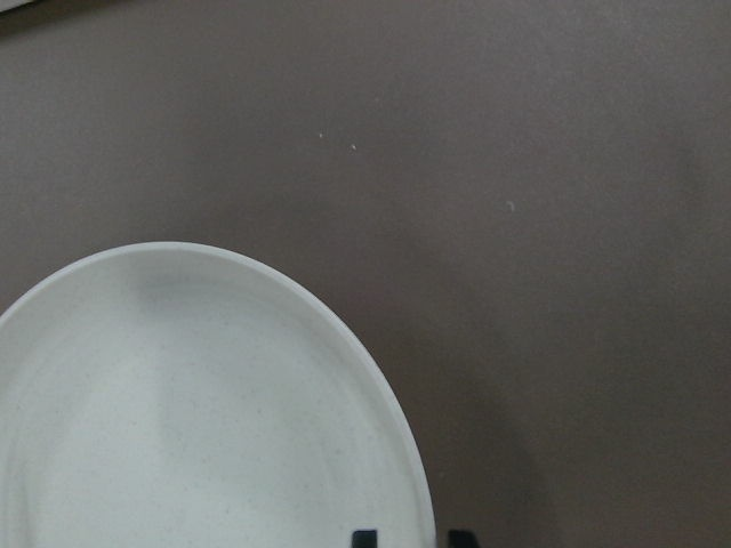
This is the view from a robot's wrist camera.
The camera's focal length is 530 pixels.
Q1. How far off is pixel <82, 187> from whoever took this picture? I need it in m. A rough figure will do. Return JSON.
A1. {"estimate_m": 0.24}

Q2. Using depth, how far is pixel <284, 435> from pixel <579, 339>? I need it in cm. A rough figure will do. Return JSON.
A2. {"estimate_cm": 11}

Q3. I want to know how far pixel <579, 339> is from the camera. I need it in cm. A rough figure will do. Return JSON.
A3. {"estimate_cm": 17}

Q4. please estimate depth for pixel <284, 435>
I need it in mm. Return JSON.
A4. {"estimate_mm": 192}

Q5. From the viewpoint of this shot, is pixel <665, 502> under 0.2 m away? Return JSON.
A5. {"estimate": true}

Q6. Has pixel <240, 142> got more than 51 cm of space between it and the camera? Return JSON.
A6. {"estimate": false}

